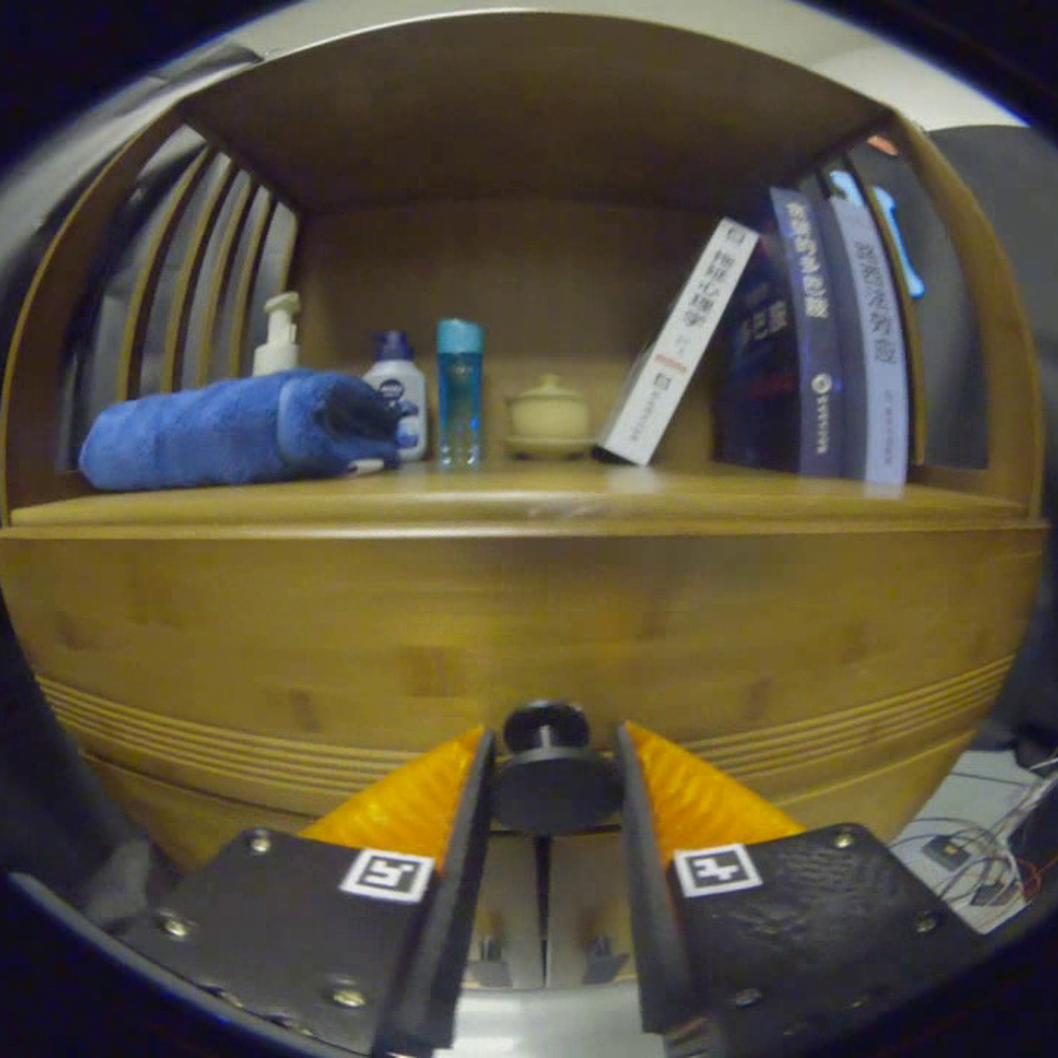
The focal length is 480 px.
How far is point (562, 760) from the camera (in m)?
0.115
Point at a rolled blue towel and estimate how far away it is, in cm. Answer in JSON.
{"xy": [225, 431], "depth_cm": 17.7}
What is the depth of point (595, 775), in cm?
11.5
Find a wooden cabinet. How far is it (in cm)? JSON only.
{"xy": [517, 631], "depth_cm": 14.8}
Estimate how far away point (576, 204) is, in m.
0.423
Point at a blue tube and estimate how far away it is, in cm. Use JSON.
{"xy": [457, 390], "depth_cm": 38.6}
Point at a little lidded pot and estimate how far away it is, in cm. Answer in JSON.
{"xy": [550, 415], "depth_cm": 38.5}
